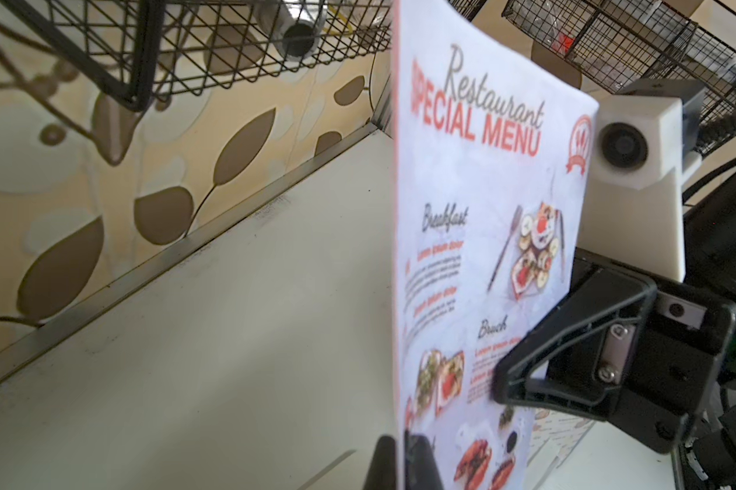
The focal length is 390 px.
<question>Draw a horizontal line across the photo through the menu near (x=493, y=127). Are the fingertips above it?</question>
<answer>no</answer>
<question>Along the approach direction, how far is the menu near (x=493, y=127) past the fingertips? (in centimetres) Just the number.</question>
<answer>3.8</answer>
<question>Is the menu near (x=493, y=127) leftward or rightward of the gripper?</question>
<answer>right</answer>
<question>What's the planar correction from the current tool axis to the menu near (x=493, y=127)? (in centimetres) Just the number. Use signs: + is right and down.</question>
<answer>[2.3, -6.6]</answer>
